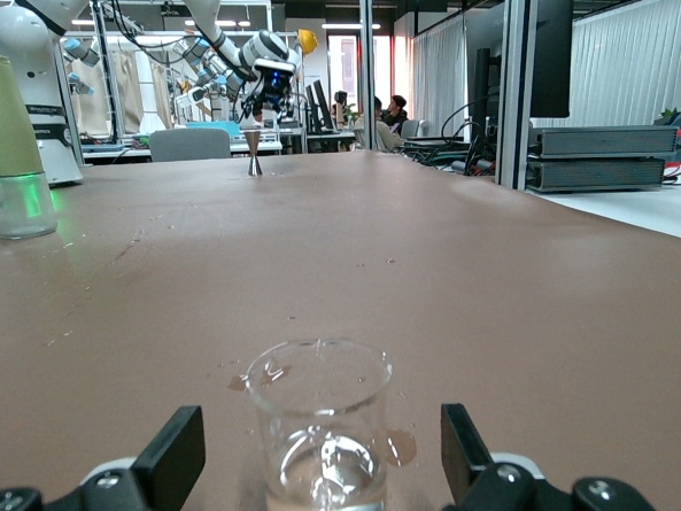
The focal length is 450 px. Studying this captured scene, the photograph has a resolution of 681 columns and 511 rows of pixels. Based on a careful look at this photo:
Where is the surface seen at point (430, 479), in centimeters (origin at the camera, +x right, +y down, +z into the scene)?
(3.7, 9.2, 18.2)

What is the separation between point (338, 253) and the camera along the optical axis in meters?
0.489

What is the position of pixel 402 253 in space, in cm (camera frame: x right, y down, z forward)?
(6.7, -0.3, 47.9)

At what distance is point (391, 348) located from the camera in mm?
286

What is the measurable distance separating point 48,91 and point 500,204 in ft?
3.433

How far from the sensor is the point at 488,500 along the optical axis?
9.5cm

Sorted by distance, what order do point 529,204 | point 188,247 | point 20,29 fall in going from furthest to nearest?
point 20,29 → point 529,204 → point 188,247

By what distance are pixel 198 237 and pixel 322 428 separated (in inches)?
16.94

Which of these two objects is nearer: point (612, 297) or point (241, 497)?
point (241, 497)

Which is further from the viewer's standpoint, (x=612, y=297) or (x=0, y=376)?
(x=612, y=297)

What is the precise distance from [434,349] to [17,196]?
59.4 centimetres

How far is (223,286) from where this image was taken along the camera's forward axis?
0.406 metres

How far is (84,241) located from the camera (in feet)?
1.916

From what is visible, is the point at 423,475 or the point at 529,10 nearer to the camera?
the point at 423,475

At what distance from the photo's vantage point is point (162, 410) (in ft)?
0.768

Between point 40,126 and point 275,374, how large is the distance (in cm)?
110.0

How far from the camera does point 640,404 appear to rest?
0.716ft

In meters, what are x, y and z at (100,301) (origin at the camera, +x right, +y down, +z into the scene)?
(-0.205, 0.039, 0.384)

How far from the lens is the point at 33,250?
21.59 inches

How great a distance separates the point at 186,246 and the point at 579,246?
1.481 ft

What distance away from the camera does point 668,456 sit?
185mm

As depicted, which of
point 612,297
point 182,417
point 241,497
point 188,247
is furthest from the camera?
point 188,247

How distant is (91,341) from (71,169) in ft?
3.284
